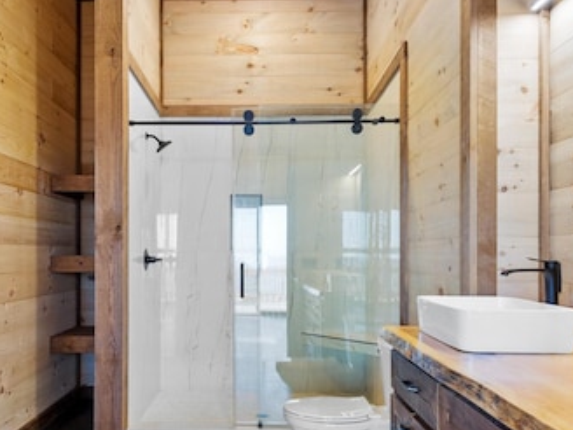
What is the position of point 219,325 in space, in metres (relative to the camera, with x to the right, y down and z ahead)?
(-0.48, 0.78, 3.40)

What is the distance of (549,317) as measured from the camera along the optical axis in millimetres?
1305

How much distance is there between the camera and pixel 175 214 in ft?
11.7

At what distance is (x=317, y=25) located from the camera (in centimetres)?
411

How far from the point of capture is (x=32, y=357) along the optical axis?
9.59 feet

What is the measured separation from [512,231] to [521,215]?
6 centimetres

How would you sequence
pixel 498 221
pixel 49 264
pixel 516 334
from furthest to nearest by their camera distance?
pixel 49 264, pixel 498 221, pixel 516 334

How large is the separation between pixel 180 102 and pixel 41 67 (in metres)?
1.07

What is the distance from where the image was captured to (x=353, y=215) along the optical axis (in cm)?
330

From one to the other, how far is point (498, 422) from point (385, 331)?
0.87 meters

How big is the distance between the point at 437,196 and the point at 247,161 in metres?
1.36

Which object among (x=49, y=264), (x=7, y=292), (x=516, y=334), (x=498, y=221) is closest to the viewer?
(x=516, y=334)

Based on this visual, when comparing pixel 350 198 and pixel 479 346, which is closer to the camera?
pixel 479 346

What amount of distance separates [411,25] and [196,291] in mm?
2102

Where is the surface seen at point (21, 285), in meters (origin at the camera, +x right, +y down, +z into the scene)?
(-1.59, 0.43, 2.85)

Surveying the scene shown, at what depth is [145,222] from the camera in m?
3.24

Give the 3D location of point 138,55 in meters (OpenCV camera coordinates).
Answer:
(-0.95, -1.00, 3.22)

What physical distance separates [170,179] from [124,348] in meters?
1.38

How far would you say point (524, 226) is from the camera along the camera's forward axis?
1916 mm

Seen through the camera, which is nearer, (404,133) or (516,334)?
(516,334)

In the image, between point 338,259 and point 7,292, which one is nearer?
point 7,292

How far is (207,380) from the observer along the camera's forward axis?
326 cm

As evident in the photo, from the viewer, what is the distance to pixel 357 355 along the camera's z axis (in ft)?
10.4
